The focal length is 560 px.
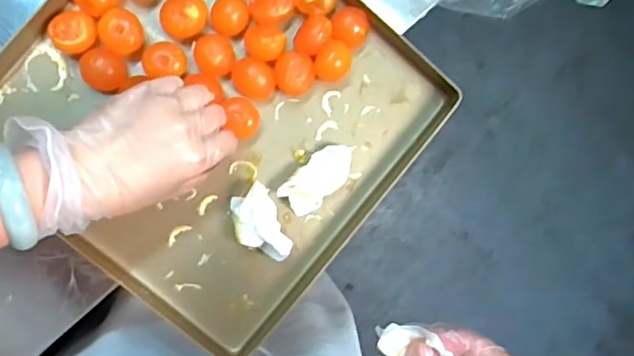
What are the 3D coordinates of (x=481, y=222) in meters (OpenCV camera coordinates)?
(0.420, 0.114, 1.427)

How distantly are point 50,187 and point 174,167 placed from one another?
0.074m

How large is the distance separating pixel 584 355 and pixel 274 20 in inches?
54.67

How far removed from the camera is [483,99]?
140.3 centimetres

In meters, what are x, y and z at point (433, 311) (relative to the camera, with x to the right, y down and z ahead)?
(0.284, 0.325, 1.362)

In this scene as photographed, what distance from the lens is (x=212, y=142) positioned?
380 millimetres

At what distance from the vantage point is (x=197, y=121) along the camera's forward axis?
1.208ft

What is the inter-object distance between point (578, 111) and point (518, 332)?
0.612 meters

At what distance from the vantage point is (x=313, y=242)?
451 millimetres

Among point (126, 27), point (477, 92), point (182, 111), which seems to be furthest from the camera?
point (477, 92)

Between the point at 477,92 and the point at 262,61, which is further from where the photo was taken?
the point at 477,92

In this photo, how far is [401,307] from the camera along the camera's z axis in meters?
1.336

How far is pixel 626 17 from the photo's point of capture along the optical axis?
4.686 feet

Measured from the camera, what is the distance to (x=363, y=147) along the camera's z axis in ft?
1.509

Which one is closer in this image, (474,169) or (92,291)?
(92,291)

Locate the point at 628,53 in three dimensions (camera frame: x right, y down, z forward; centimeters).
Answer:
(81.5, -32.6, 146.1)

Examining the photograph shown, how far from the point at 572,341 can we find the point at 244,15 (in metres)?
1.350

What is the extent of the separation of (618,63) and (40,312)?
4.926ft

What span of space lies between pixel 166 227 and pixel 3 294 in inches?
5.22

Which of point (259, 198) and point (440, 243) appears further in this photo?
point (440, 243)

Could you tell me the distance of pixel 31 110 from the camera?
0.427 meters

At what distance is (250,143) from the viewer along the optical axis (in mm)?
447

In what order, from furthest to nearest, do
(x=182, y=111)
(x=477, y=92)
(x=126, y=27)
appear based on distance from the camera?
(x=477, y=92) → (x=126, y=27) → (x=182, y=111)
